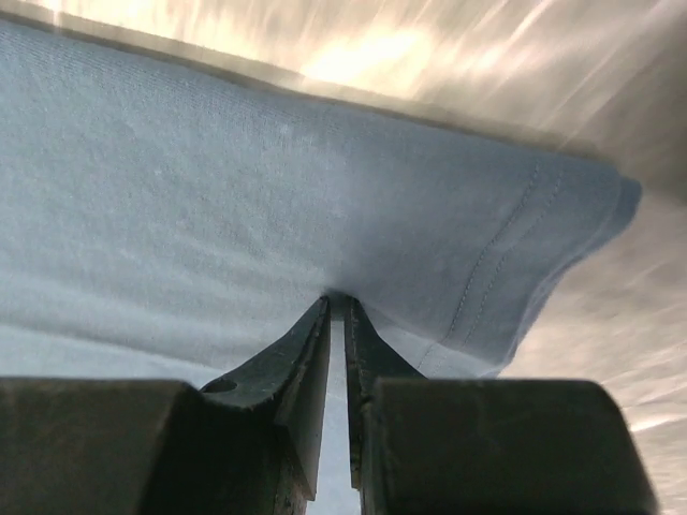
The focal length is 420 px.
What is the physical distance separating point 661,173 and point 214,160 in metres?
0.120

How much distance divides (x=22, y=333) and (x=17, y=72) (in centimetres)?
11.8

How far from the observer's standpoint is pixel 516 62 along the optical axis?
0.096m

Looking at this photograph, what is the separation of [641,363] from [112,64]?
0.650ft

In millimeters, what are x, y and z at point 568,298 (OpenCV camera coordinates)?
(73, 15, 141)

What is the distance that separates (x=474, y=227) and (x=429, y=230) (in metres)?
0.013

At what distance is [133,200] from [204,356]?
0.077 meters

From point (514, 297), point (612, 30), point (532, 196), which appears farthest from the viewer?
point (514, 297)

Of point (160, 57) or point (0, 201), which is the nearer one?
point (160, 57)

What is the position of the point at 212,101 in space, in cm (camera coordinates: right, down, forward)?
(-3.5, -3.9, 10.6)

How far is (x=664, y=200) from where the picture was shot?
115 mm

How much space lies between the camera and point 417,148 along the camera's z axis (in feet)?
0.361

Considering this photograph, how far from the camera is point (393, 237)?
0.424 ft

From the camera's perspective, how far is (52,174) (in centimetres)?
12.4

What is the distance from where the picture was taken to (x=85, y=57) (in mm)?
102

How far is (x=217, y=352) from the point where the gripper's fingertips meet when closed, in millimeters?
60

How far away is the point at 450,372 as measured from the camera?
168 millimetres

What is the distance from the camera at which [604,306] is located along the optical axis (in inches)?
5.57

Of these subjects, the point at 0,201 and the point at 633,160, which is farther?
the point at 0,201

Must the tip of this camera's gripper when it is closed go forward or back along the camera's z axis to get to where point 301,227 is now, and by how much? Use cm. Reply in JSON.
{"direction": "back", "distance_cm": 2.0}

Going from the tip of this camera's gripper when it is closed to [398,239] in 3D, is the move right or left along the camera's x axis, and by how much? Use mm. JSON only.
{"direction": "right", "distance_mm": 20}

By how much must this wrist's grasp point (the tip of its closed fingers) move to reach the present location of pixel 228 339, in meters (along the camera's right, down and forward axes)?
(-0.044, 0.015, 0.019)

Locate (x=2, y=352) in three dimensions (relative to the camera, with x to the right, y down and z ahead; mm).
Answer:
(-155, 43, 186)

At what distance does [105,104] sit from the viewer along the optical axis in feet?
0.358

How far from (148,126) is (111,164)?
1.9cm

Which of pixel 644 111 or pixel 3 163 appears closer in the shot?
pixel 644 111

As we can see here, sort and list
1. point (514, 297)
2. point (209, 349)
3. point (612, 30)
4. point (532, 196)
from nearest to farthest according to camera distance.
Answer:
point (612, 30) → point (532, 196) → point (514, 297) → point (209, 349)
